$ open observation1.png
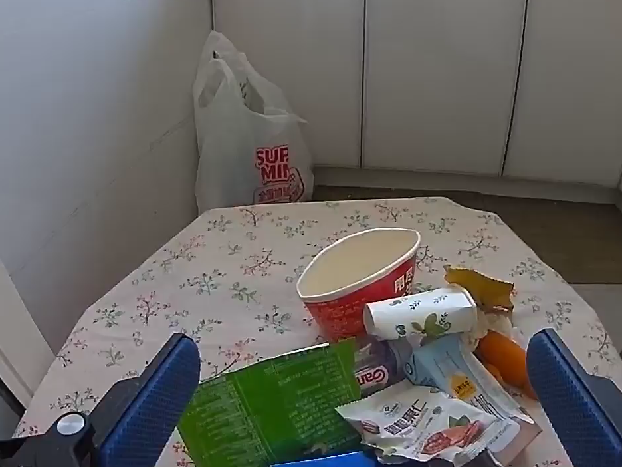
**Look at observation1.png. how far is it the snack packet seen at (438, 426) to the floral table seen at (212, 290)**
Estimated: 31.2 cm.

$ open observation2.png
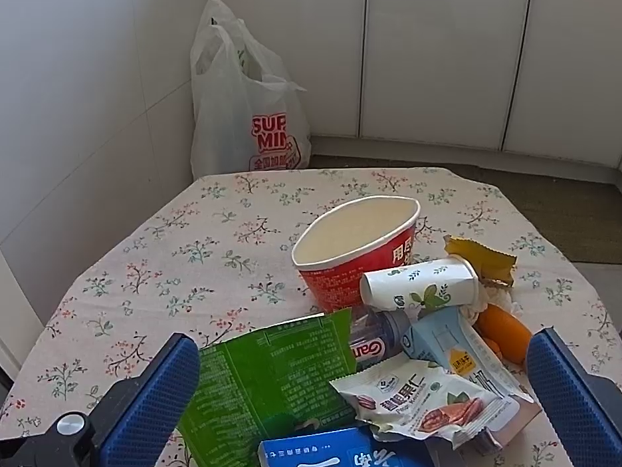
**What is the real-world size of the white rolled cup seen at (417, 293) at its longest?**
It comes to about 9.2 cm.

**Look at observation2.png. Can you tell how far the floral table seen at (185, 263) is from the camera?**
Estimated at 44.0 cm.

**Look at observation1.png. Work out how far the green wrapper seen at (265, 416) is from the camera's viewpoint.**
The depth is 26.6 cm.

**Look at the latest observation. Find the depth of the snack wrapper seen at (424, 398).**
I'd estimate 26.8 cm.

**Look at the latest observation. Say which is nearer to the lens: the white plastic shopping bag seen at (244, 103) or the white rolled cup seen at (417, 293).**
The white rolled cup, it seems.

